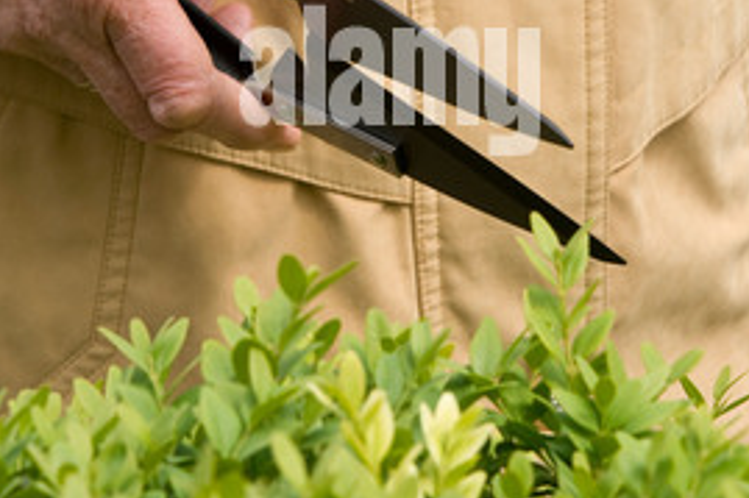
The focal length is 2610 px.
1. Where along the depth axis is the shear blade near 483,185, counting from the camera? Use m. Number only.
1.21
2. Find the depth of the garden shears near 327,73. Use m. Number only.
1.25
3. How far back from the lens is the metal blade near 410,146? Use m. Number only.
1.23
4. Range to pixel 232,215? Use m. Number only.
1.32
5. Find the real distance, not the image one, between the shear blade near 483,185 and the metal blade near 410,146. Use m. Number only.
0.04
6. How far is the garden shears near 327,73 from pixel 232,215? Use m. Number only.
0.11
